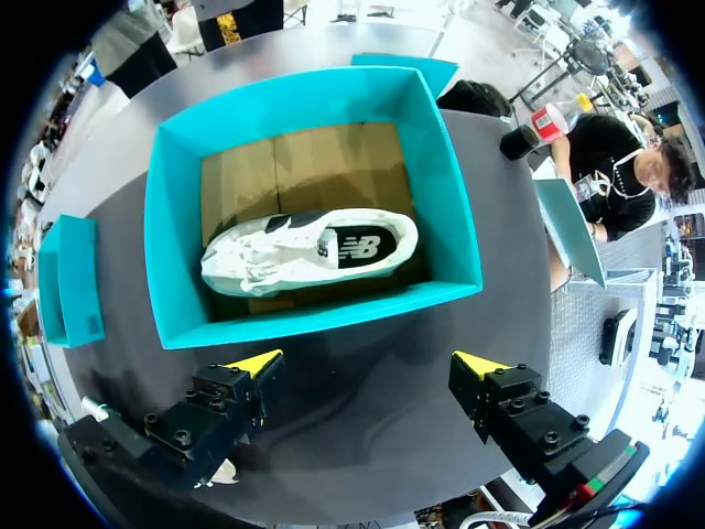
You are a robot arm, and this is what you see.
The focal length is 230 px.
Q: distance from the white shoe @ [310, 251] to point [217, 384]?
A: 18.8 cm
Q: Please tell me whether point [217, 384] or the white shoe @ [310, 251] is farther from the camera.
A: the white shoe @ [310, 251]
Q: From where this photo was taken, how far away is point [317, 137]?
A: 33.4 cm
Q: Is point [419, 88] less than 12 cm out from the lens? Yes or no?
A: no
